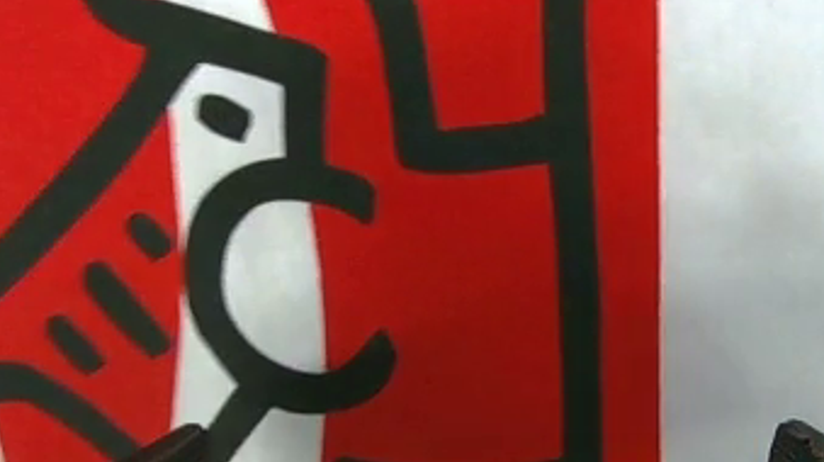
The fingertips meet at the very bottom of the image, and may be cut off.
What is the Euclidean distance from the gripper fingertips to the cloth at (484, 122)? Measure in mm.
approx 51 millimeters
